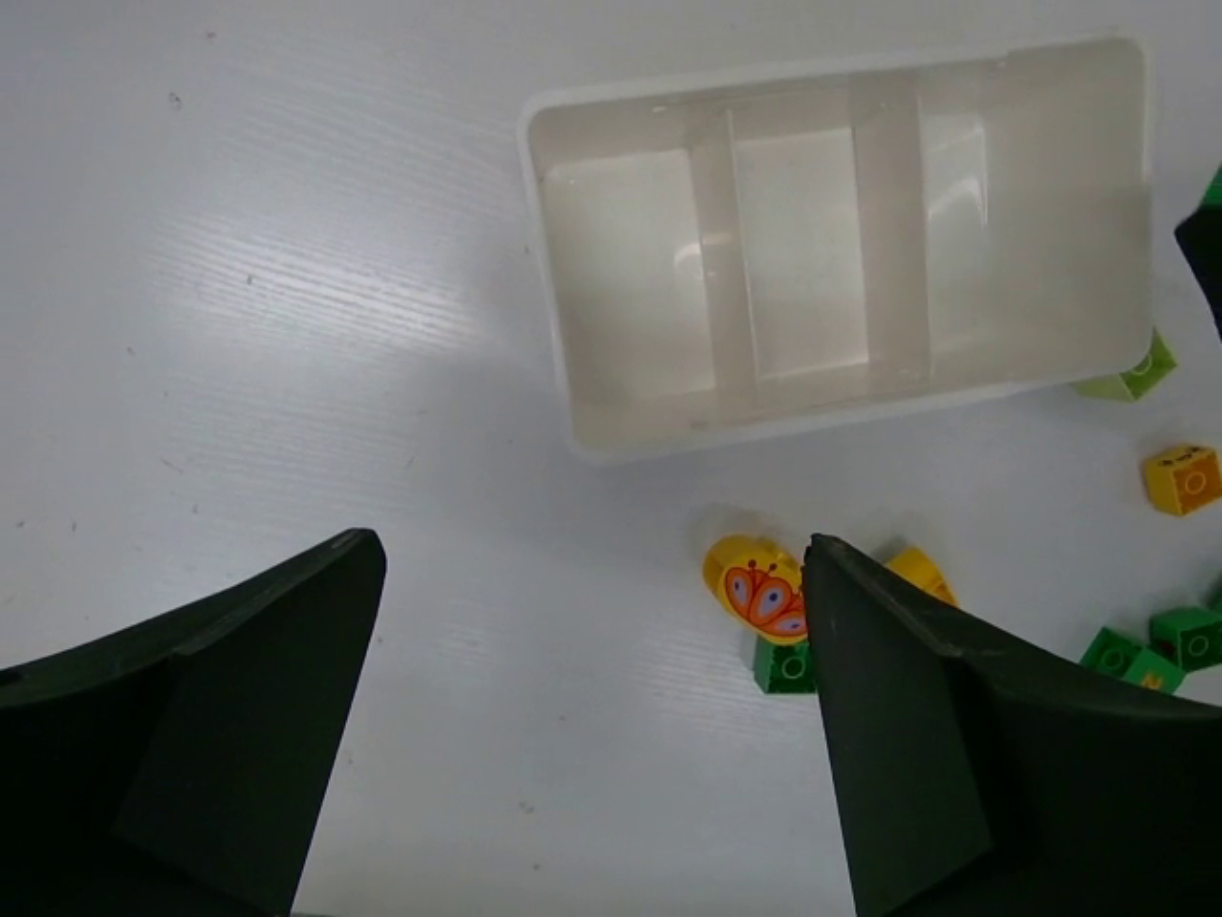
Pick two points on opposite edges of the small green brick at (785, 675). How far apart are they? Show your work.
Physical span ≈ 2.8 cm
Endpoints: (785, 646), (785, 694)
Span in the image = 694 - 646 = 48 px
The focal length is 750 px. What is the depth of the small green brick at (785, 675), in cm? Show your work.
Depth = focal length · physical span / span in the image = 750 · 2.8 / 48 = 43.8 cm
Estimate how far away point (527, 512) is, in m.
0.399
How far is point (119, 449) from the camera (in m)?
0.362
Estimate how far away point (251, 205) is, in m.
0.350
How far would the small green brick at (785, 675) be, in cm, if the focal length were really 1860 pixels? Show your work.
Depth = focal length · physical span / span in the image = 1860 · 2.8 / 48 = 108.5 cm
